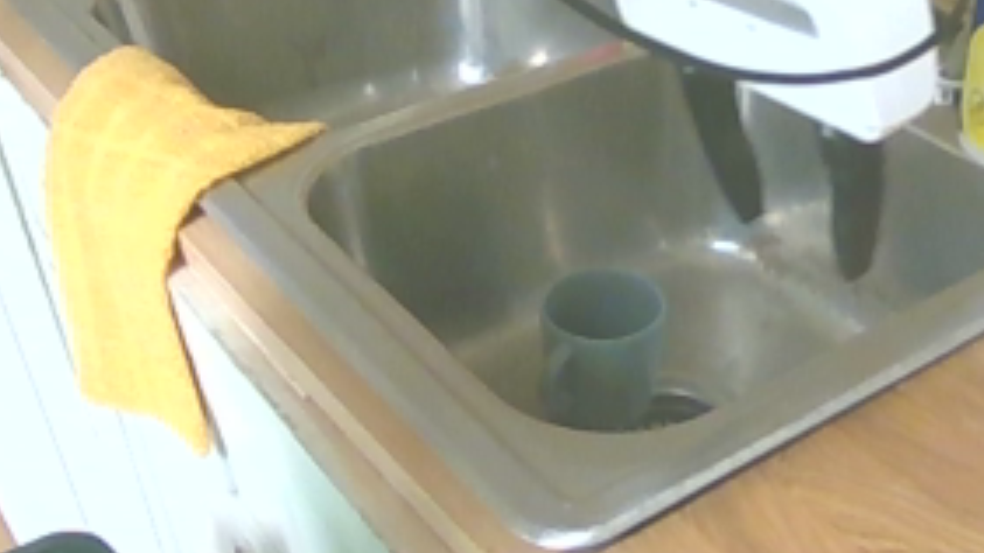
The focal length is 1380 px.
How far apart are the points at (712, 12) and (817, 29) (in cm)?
7.5
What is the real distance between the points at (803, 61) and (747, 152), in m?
0.132
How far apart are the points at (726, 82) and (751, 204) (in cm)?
7.1
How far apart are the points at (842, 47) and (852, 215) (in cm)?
11.0
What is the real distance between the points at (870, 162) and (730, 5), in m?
0.093
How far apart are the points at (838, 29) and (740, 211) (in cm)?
19.4
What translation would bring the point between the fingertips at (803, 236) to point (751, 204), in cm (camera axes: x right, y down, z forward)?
-2.5, -1.8, 2.6
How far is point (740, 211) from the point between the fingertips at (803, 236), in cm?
4.1
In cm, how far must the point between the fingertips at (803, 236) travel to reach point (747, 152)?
5.3
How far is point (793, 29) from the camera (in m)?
0.566
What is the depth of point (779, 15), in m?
0.574
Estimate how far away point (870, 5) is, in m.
0.528
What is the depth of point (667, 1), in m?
0.645
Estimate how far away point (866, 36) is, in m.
0.531
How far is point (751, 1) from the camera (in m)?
0.587
